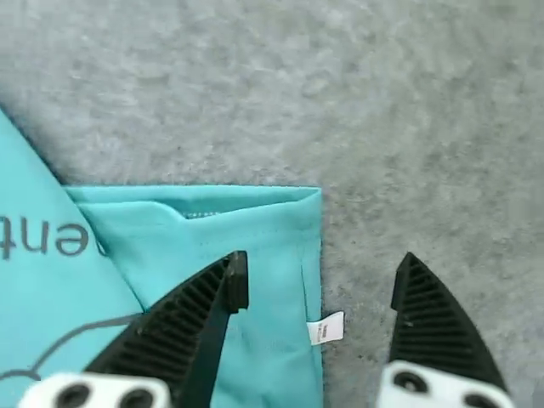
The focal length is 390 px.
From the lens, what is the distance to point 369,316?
179 millimetres

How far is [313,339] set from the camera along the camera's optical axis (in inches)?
7.08

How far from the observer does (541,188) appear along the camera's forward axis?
165mm

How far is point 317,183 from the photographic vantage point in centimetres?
15.8

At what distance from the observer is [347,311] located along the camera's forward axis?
0.582ft

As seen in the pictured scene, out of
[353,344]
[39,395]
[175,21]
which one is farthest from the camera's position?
[353,344]

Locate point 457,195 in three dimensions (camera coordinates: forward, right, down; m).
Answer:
(0.163, 0.082, -0.002)

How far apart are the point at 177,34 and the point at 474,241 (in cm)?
14.9

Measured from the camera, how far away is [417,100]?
15.1 cm

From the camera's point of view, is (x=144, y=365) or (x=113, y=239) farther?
(x=113, y=239)

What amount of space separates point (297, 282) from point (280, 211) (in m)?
0.034

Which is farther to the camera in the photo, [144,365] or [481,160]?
[481,160]

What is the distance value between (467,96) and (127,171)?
0.136 metres

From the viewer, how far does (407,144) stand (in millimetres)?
156

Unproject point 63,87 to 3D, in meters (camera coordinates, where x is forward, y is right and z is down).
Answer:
(0.144, -0.074, -0.042)

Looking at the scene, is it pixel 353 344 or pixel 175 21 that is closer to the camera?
pixel 175 21

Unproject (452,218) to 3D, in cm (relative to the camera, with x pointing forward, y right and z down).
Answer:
(16.6, 8.1, 0.7)

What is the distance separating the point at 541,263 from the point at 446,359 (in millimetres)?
128

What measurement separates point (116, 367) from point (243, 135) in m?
0.096

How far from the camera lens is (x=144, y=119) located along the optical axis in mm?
148

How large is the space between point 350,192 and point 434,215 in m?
0.039

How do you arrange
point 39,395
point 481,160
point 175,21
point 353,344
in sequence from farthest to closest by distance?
1. point 353,344
2. point 481,160
3. point 175,21
4. point 39,395

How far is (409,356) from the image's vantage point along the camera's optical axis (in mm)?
84
